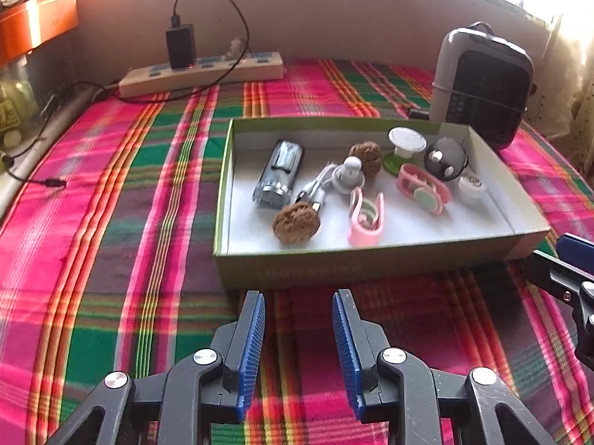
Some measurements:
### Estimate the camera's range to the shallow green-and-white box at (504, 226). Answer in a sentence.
Seen from the camera, the shallow green-and-white box at (504, 226) lies at a depth of 0.216 metres.

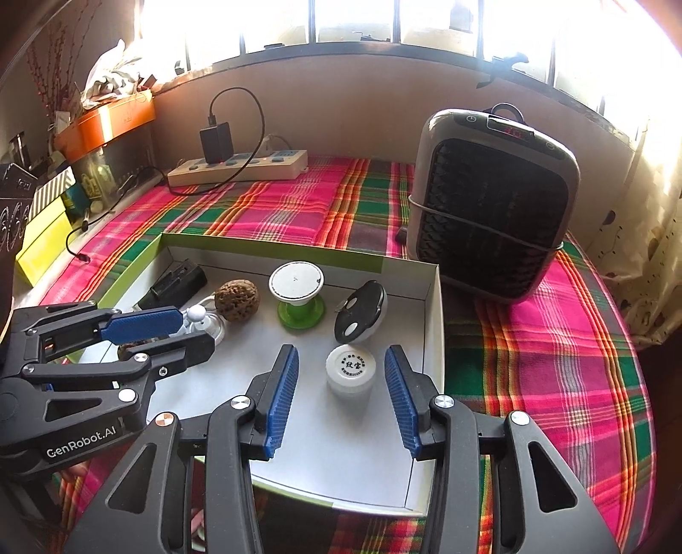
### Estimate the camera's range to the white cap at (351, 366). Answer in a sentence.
Seen from the camera, the white cap at (351, 366) lies at a depth of 0.132 metres.

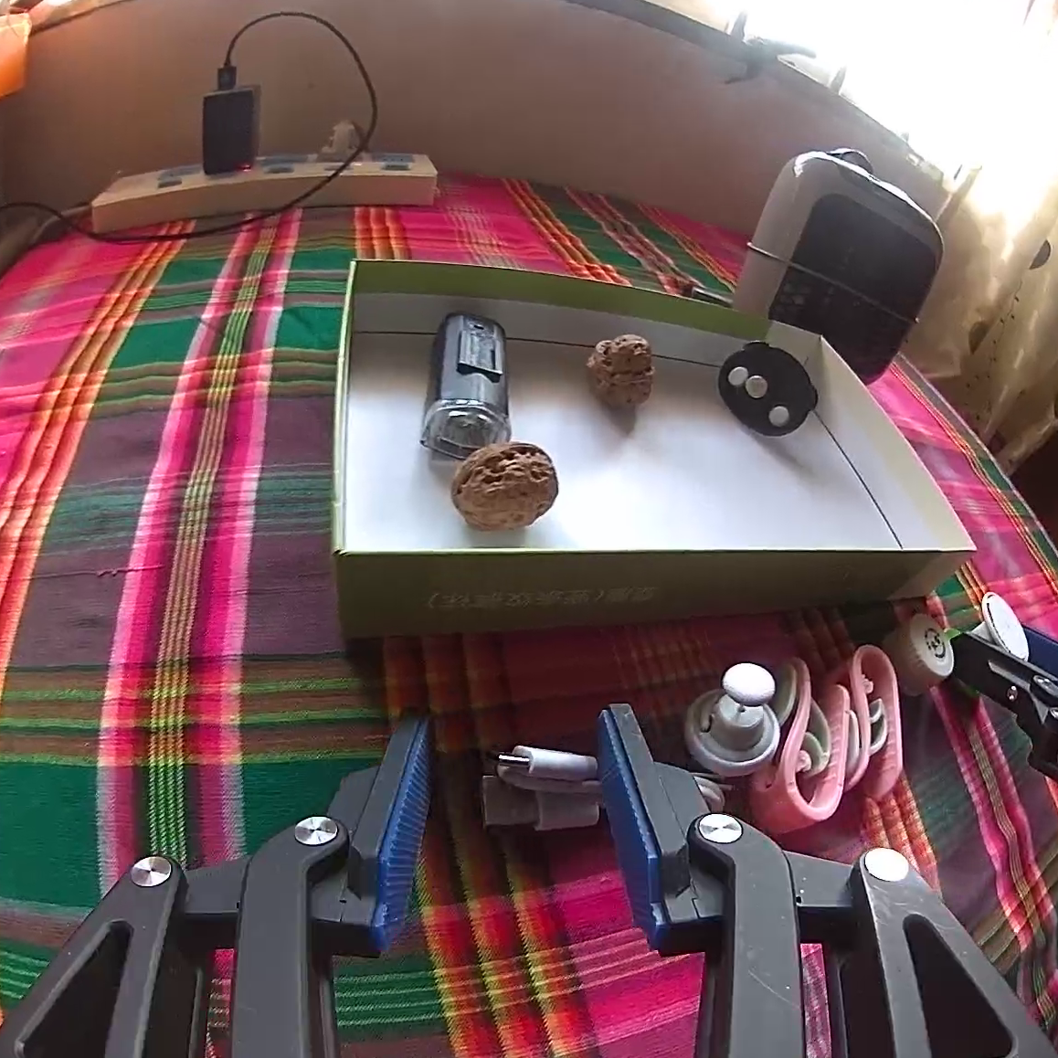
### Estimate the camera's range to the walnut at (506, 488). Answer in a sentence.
Seen from the camera, the walnut at (506, 488) lies at a depth of 0.148 metres.

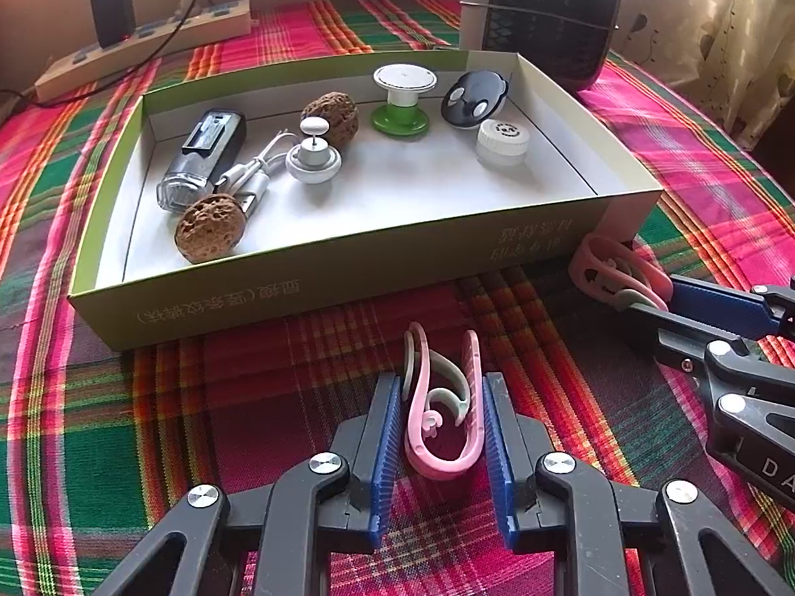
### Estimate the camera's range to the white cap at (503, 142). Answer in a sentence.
Seen from the camera, the white cap at (503, 142) lies at a depth of 0.192 metres.

